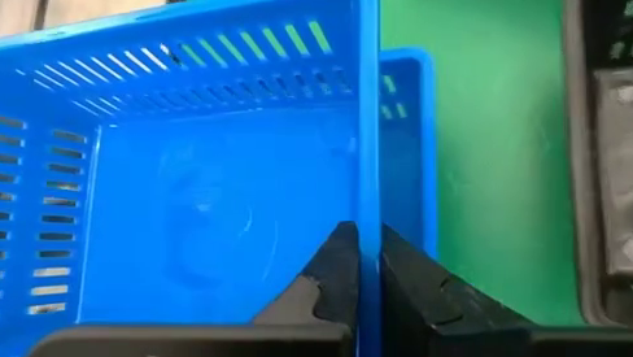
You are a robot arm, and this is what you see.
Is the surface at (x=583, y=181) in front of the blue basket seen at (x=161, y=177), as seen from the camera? Yes.
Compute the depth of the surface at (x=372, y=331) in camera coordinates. Around 8.6 centimetres.
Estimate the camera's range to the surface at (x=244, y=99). Around 16.9 centimetres.
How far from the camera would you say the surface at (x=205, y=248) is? Around 17.2 centimetres.
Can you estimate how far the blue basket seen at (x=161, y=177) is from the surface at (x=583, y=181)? Around 15.9 centimetres.
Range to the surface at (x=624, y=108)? Around 16.8 centimetres.
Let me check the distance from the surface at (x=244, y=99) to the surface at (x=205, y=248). Around 6.2 centimetres.
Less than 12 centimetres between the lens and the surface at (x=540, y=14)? No.
